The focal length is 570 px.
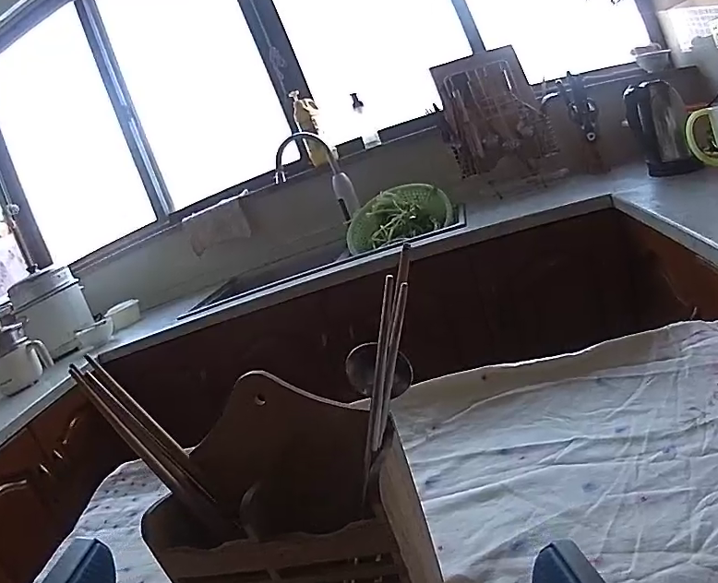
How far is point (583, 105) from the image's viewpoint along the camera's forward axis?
147.7cm

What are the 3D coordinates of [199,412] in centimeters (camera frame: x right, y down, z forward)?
(-44.4, 33.2, 151.7)

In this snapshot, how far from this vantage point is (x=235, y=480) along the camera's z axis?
0.34 m

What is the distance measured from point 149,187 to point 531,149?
4.770 feet

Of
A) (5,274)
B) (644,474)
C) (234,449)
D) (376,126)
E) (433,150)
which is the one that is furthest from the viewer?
(5,274)

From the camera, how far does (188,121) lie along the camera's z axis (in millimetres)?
2098

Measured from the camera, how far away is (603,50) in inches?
68.52

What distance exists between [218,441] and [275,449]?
0.127 ft

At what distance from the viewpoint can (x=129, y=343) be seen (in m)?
1.50

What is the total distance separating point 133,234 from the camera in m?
2.15

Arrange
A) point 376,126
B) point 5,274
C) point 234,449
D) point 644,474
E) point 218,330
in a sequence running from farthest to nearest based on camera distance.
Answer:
point 5,274 → point 376,126 → point 218,330 → point 644,474 → point 234,449

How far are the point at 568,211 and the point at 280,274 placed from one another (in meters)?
0.90

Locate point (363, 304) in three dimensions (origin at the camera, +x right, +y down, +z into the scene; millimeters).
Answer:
(10, 32, 1361)

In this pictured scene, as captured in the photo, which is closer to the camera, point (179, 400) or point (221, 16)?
point (179, 400)

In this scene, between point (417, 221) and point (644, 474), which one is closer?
point (644, 474)

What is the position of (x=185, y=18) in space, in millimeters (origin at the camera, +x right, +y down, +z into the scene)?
(-651, -1100, 1988)

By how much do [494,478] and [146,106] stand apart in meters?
2.12

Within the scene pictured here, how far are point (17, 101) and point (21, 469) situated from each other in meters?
1.83

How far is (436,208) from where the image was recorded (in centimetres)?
152.7

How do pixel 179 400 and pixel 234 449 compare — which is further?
pixel 179 400

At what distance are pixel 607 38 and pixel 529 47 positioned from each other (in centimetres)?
29.0

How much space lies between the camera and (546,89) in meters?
1.55

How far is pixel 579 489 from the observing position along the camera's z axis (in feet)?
1.29
